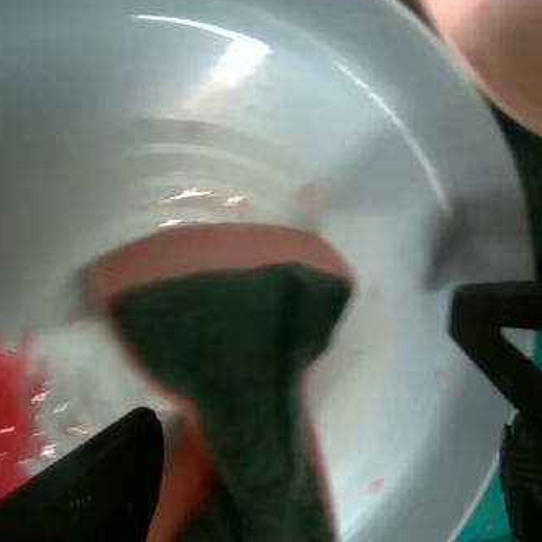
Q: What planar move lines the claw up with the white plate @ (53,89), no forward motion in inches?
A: 2.1 inches to the left, 2.1 inches up.
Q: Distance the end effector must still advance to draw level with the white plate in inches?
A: 1.4 inches.
